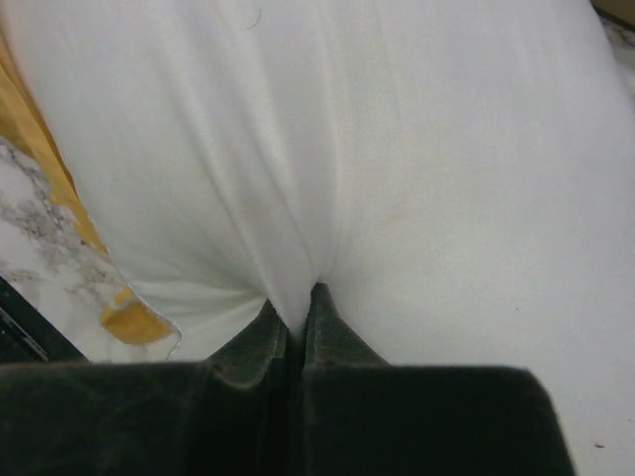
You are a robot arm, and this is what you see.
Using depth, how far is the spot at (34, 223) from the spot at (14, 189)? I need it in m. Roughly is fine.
approximately 0.04 metres
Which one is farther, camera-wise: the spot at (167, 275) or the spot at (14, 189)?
the spot at (14, 189)
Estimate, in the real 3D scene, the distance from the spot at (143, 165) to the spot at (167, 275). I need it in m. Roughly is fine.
approximately 0.04 metres
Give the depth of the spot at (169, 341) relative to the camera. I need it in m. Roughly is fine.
approximately 0.34 metres
